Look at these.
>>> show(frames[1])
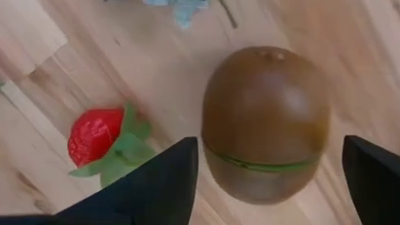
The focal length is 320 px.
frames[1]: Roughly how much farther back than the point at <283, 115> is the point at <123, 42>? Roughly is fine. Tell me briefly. Something like 0.05 m.
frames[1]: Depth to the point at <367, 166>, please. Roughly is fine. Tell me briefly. 0.08 m.
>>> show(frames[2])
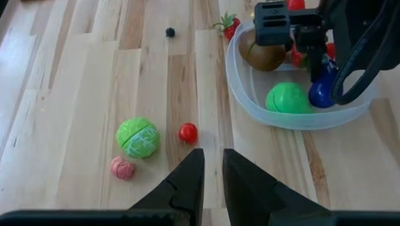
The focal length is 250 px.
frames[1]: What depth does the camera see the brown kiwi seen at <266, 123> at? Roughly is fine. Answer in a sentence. I'd estimate 0.11 m.
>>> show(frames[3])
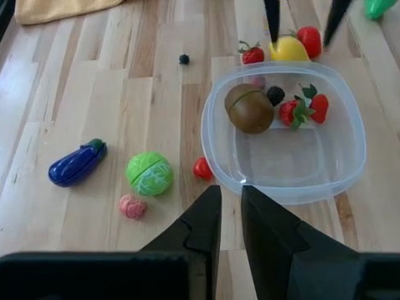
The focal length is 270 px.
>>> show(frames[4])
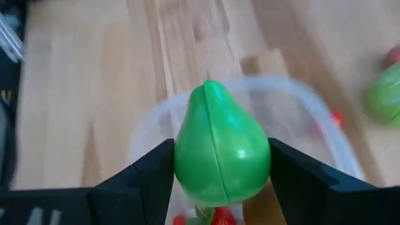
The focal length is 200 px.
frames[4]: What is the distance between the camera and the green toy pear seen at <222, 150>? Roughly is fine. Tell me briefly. Close to 0.08 m.
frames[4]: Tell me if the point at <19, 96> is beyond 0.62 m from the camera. No
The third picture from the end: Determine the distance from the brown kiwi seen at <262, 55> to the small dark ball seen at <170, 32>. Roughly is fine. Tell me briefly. Best guess: 0.16 m.
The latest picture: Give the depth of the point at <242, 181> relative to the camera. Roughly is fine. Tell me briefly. 0.08 m or so.
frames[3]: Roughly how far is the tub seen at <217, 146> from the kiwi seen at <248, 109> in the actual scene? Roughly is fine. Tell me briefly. Around 0.06 m, point to point.
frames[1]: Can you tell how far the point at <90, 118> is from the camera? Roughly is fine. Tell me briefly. 0.15 m from the camera.
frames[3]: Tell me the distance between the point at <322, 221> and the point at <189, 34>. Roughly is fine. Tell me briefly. Estimated: 0.33 m.
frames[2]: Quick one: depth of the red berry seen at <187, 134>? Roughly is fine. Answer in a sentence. I'd say 0.31 m.
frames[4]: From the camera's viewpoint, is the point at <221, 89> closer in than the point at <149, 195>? No
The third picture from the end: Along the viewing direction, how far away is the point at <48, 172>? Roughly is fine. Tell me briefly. Depth: 0.31 m.
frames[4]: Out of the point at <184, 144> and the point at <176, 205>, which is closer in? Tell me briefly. The point at <184, 144>, I think.
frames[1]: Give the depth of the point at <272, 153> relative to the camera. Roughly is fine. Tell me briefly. Looks like 0.11 m.
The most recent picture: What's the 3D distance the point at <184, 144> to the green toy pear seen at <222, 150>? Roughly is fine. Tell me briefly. Looks like 0.02 m.
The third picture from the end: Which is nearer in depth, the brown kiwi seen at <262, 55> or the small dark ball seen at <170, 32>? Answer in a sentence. Pretty sure it's the brown kiwi.
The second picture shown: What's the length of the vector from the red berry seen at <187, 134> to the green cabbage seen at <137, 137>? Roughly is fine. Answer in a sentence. It comes to 0.06 m.
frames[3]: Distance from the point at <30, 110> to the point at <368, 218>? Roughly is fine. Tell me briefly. Just about 0.46 m.
